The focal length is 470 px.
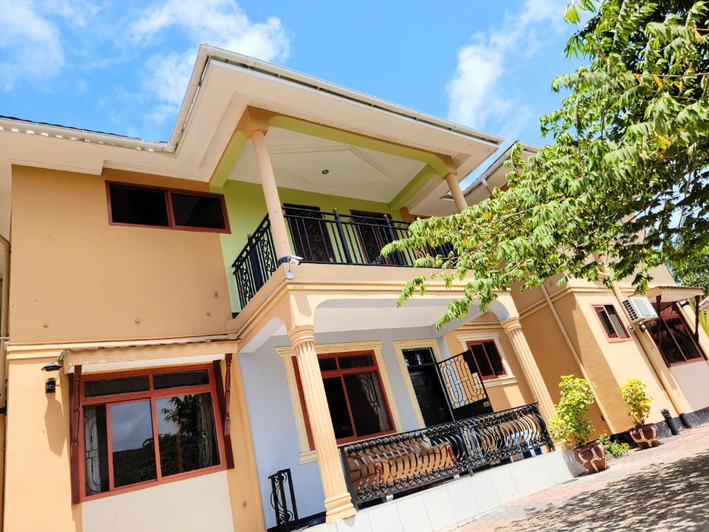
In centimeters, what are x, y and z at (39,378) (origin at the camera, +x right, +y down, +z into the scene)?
(-427, 152, 637)

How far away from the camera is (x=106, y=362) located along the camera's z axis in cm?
611

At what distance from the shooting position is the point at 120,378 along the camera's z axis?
682 centimetres

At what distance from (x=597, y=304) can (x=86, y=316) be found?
37.5 ft

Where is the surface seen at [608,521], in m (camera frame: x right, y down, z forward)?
(2.63, 2.64, 4.87)

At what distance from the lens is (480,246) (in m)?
6.07

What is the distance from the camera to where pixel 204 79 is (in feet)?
22.3

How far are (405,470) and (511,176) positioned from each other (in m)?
4.51

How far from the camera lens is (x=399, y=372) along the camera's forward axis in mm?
9516

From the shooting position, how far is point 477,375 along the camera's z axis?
34.5 feet

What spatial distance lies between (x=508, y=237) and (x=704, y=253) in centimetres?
312

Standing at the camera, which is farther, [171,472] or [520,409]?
[520,409]

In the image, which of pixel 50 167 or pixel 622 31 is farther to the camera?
pixel 50 167

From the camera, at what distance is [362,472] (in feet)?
22.3

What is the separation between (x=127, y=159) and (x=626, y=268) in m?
7.82

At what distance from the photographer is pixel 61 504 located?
19.2ft

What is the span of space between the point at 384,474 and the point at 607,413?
282 inches

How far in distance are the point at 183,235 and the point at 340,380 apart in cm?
391

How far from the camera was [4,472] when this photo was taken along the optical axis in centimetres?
579

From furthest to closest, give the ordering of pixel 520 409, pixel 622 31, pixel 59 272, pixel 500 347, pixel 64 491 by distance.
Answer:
pixel 500 347
pixel 520 409
pixel 59 272
pixel 64 491
pixel 622 31

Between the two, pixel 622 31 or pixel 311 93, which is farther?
pixel 311 93

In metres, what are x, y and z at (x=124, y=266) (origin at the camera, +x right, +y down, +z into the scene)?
(-3.77, 0.01, 7.70)

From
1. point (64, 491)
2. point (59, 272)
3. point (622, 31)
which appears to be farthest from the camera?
point (59, 272)
